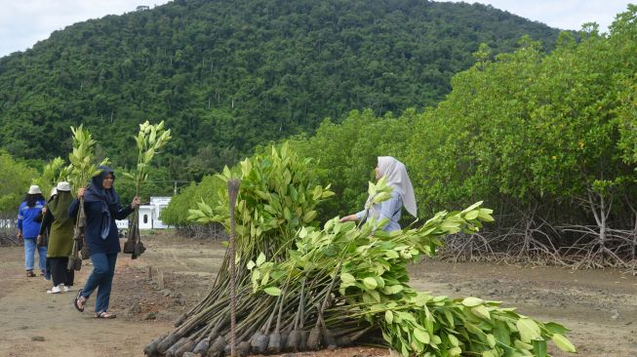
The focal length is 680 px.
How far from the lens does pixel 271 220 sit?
20.1 ft

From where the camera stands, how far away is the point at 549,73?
1742 centimetres

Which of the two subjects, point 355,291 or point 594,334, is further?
point 594,334

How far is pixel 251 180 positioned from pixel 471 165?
14.3 meters

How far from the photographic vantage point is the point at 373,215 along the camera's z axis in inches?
245

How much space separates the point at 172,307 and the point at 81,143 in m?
2.54

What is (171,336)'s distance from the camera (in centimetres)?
566

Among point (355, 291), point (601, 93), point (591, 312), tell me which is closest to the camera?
point (355, 291)

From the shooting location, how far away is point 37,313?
8.79m

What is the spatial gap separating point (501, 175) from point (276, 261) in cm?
1346

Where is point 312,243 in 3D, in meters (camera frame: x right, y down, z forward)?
(-0.05, 0.54, 5.63)

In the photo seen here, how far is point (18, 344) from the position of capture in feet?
21.2

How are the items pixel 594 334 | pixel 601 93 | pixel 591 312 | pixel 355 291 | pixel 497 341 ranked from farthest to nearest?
pixel 601 93, pixel 591 312, pixel 594 334, pixel 355 291, pixel 497 341

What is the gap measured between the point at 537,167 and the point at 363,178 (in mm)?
11190

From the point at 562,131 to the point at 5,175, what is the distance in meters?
29.0

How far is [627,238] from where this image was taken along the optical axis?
55.5ft

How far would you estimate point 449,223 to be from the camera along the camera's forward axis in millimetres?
5164

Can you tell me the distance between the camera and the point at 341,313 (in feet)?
17.9

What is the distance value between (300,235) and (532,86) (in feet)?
42.2

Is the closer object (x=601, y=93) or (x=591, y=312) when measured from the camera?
(x=591, y=312)

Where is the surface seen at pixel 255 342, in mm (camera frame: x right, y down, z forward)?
(-486, 1261, 5227)

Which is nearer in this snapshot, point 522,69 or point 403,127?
point 522,69

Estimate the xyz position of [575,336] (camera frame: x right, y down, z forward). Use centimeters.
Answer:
(281, 173, 746)
